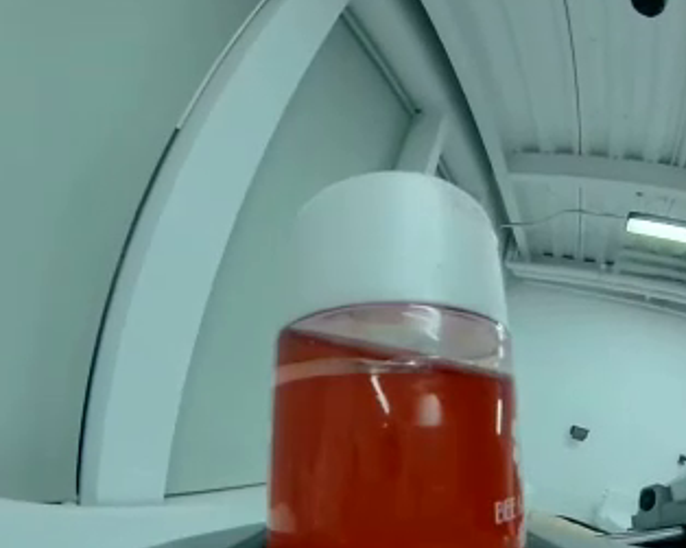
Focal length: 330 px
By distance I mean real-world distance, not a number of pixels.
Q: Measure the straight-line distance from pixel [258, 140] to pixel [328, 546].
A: 111.8 centimeters
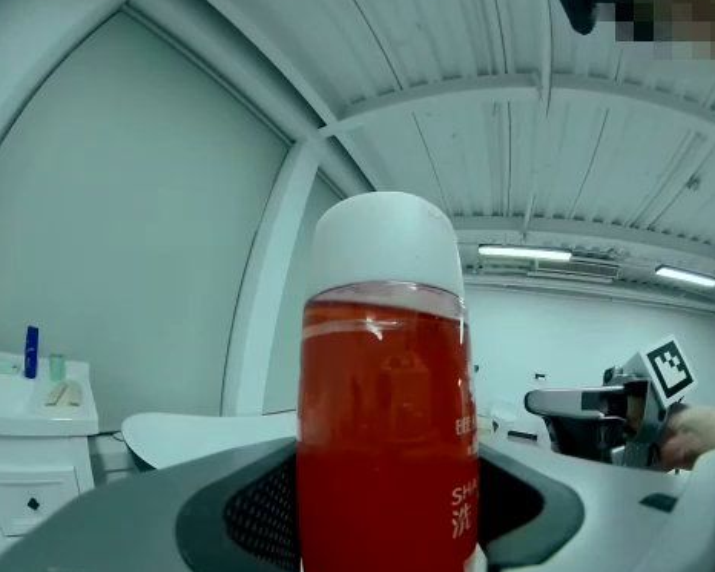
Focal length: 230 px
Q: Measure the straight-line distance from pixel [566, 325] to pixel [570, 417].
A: 421.2 centimeters
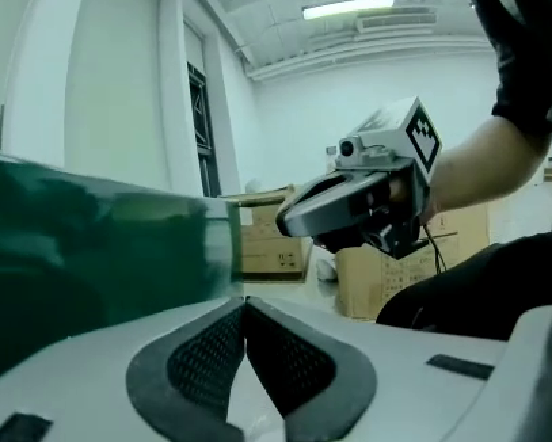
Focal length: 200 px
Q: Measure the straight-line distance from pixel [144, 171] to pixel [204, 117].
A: 128.7 centimeters
